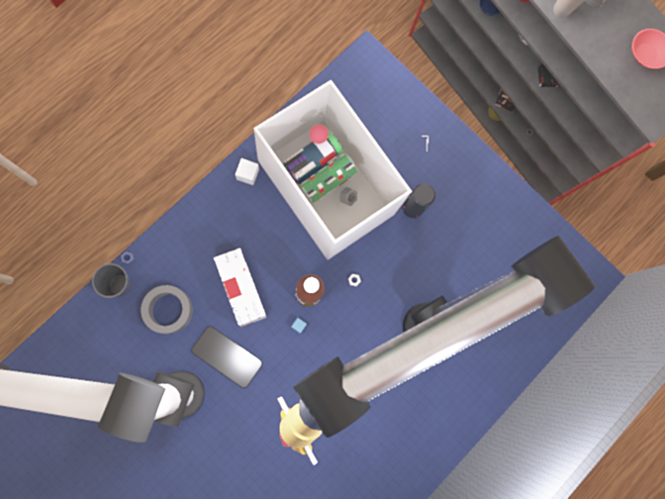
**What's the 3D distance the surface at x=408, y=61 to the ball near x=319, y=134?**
1.33 metres

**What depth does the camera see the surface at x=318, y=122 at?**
1.55 metres

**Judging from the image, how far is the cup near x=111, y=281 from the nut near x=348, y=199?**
0.60 metres

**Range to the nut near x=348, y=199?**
1.53 metres

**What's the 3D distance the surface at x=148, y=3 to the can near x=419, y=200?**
1.71 metres

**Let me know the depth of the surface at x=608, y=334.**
1.35 metres

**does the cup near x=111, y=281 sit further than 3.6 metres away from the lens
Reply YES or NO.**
NO

